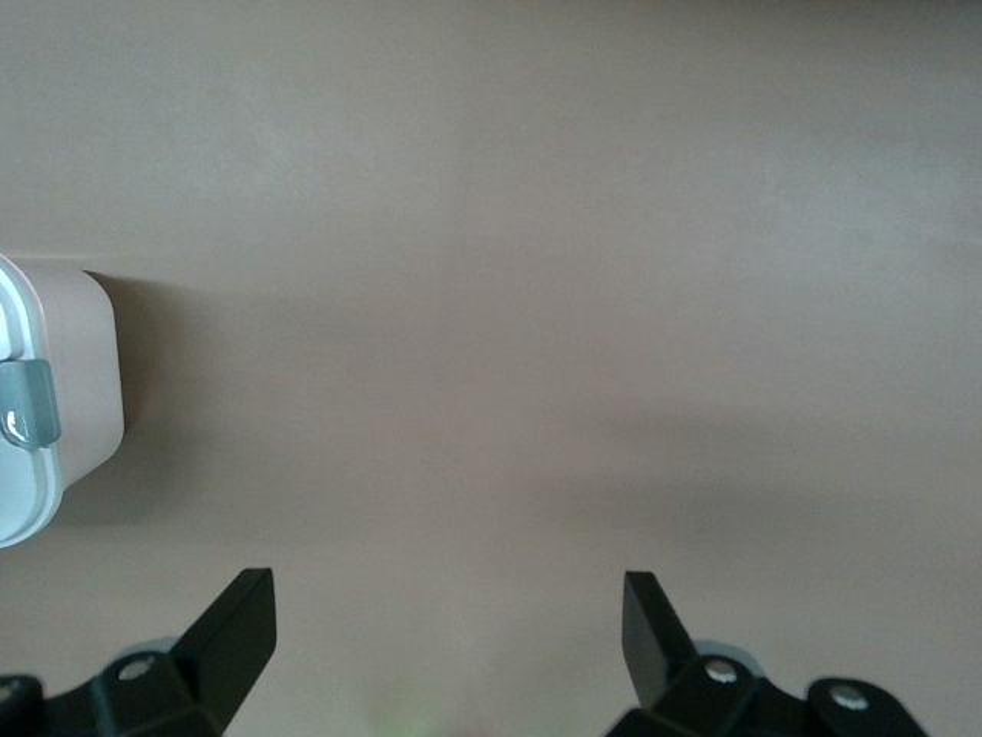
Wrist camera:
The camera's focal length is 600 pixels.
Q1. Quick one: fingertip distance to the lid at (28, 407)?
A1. ~42.3 cm

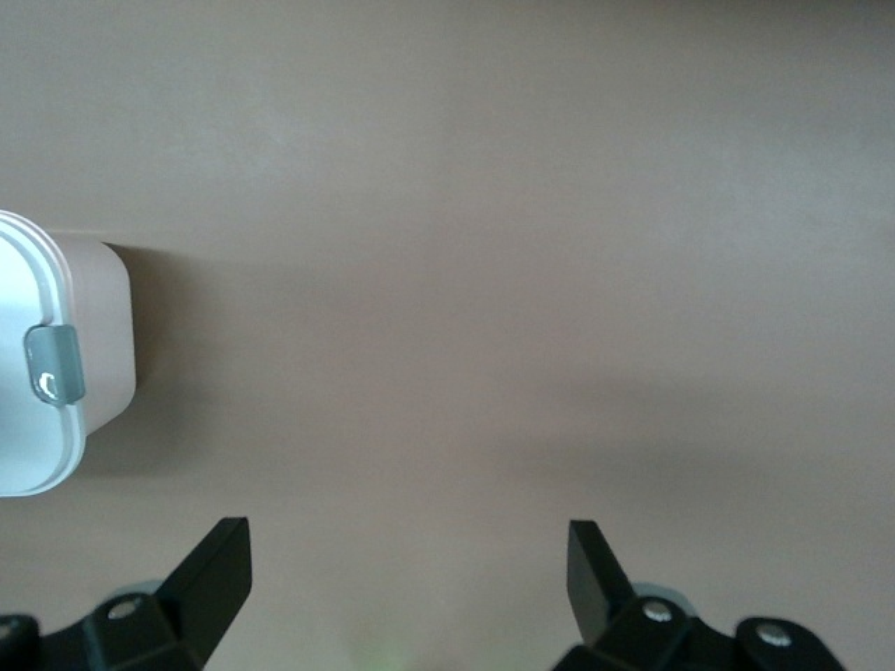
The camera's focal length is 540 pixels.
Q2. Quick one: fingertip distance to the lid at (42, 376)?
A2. ~41.9 cm

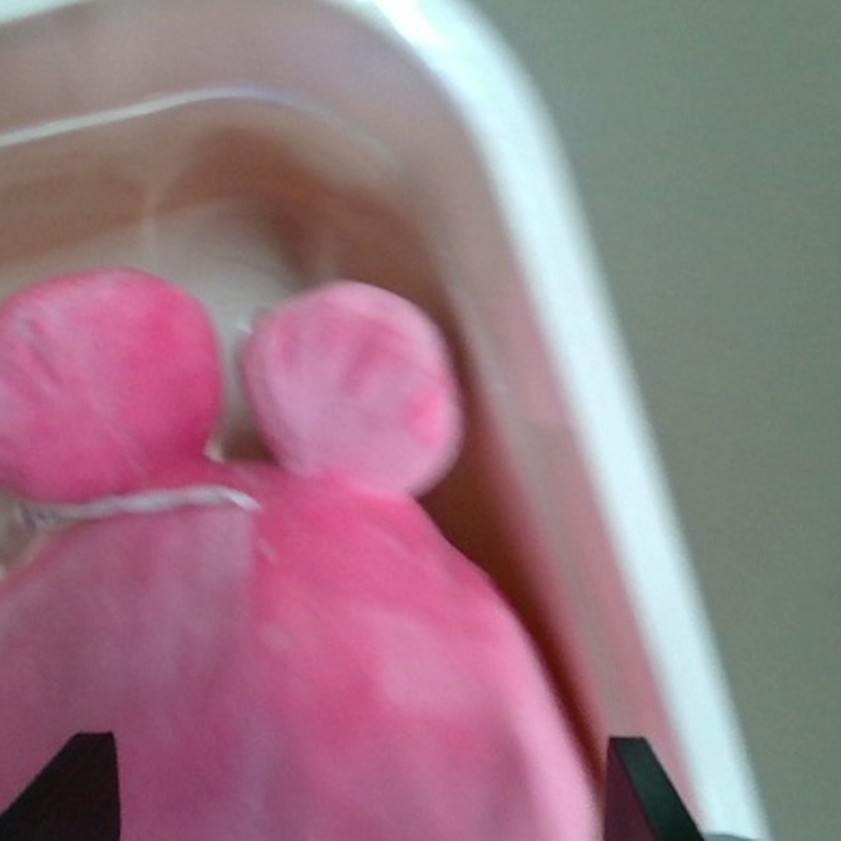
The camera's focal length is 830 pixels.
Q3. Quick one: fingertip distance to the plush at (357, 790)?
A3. ~1.9 cm

